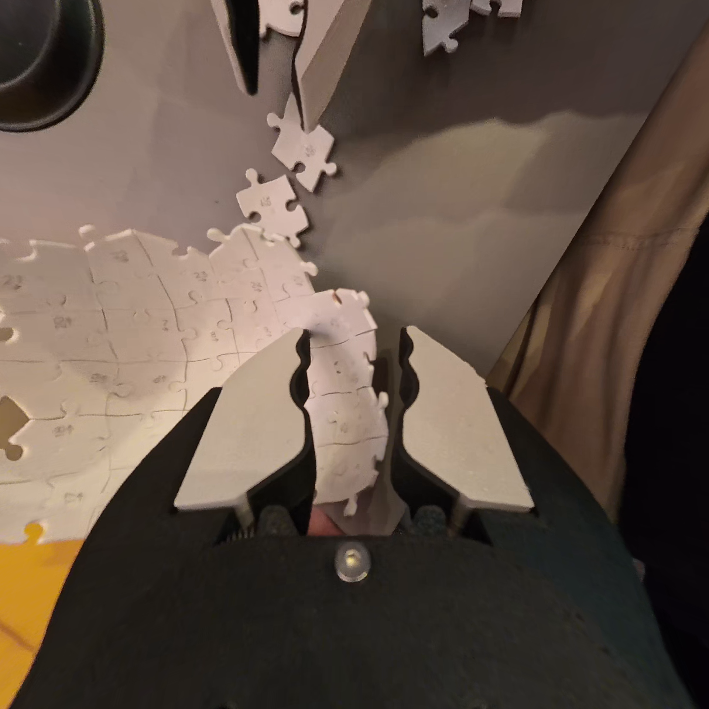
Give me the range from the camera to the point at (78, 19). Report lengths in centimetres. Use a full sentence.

In this image, the depth of the point at (78, 19) is roughly 13.1 cm.

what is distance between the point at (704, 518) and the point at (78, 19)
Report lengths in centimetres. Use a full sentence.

Measured in 3D, the distance from the point at (704, 518) to the point at (78, 19) is 35.3 cm.

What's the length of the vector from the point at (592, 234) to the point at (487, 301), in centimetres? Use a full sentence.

The point at (487, 301) lies at a distance from the point at (592, 234) of about 9.4 cm.

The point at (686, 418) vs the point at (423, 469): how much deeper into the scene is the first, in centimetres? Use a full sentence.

The camera's distance to the point at (686, 418) is greater than its distance to the point at (423, 469) by 7.3 cm.

